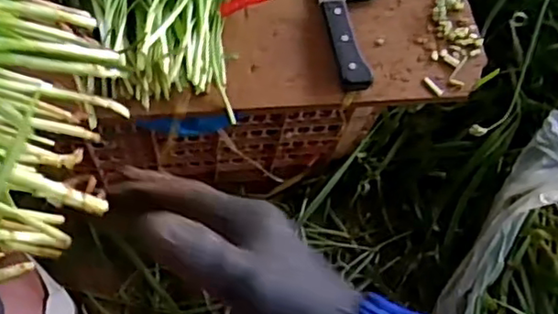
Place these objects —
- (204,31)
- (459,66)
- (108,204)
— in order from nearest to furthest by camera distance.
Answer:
(108,204)
(204,31)
(459,66)

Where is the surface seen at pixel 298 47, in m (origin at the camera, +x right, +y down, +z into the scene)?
(0.019, -0.107, 0.607)

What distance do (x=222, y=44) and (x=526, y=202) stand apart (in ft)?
1.269

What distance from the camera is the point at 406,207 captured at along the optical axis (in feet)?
2.741

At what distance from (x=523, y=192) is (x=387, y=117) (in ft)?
0.620

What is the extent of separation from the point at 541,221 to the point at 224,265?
57.2 cm

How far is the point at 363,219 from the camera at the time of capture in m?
0.845

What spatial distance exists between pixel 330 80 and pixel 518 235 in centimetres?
30.3

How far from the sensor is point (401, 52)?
0.615 m

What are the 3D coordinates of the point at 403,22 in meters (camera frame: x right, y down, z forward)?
(0.124, -0.135, 0.630)

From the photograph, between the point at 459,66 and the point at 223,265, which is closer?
the point at 223,265

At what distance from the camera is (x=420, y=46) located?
24.45 inches

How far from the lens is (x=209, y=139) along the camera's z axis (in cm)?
73.5

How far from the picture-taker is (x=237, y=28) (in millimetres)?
606

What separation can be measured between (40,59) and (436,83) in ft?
1.315

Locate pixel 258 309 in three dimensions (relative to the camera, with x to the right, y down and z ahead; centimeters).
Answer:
(-0.9, 6.7, 27.8)

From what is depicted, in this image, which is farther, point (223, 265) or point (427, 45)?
point (427, 45)

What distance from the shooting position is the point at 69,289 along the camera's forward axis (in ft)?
2.533

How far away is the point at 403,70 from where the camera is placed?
606 millimetres

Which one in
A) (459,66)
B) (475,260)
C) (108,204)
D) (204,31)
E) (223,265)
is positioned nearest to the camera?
(223,265)

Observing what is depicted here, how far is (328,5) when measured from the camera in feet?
2.020

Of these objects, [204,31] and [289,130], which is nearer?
[204,31]

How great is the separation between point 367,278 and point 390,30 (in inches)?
13.44
